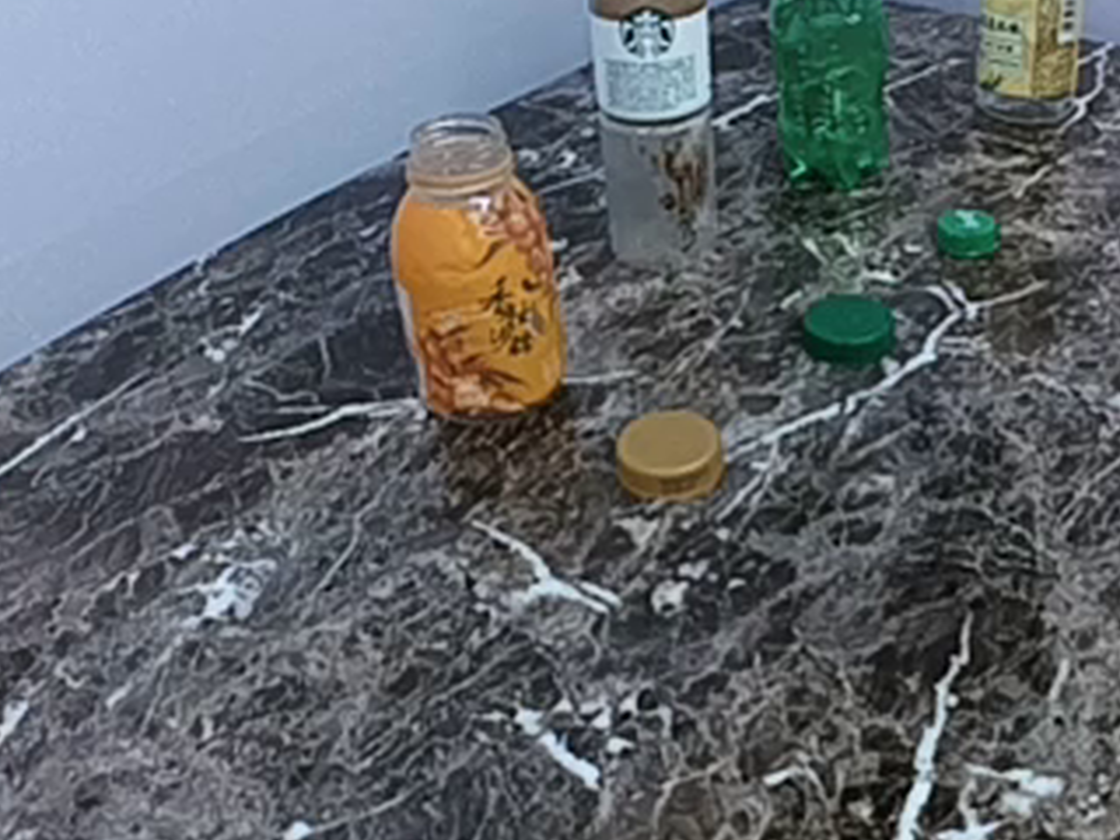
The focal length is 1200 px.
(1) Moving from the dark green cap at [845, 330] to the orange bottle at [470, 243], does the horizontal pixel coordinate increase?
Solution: no
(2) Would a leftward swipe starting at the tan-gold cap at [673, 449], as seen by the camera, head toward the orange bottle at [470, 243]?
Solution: yes
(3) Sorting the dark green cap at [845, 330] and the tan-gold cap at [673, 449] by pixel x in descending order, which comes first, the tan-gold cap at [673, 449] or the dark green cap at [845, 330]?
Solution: the dark green cap
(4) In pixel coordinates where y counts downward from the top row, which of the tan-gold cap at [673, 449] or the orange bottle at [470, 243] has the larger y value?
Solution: the tan-gold cap
